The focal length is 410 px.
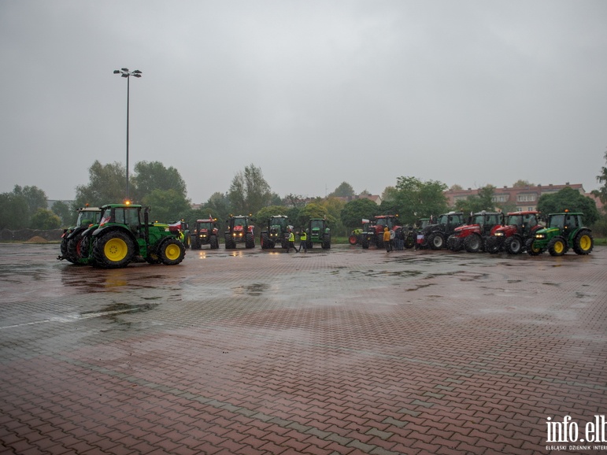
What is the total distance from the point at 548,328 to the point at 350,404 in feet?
14.1

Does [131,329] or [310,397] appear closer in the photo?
[310,397]

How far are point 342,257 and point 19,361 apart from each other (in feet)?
59.6

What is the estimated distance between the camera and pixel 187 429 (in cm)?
338

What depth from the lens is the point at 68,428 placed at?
136 inches

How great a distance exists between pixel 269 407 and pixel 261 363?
4.06 ft

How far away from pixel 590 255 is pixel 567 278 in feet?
36.5

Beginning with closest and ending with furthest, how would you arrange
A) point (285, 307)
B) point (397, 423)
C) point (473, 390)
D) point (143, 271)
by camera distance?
point (397, 423) < point (473, 390) < point (285, 307) < point (143, 271)

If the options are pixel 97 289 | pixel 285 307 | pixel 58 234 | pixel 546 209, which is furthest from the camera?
pixel 58 234

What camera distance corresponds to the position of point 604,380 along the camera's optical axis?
4168 millimetres

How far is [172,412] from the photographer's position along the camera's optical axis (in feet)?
12.1

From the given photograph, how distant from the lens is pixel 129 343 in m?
5.88

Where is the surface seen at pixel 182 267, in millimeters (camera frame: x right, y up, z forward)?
(-4912, -1618, 16938)

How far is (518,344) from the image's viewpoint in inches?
219

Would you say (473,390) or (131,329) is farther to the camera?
(131,329)

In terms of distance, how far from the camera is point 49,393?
416 cm

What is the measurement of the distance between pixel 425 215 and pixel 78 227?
37.6 metres

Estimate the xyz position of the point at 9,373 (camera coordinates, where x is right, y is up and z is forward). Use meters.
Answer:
(-3.30, -1.64, 4.76)

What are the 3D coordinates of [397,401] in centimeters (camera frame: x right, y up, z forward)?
(88, -161, 382)

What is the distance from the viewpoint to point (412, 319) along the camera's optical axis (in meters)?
7.13

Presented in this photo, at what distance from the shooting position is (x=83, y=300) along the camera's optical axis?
934cm

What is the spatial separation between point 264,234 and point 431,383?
88.9ft

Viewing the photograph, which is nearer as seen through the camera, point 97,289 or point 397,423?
point 397,423
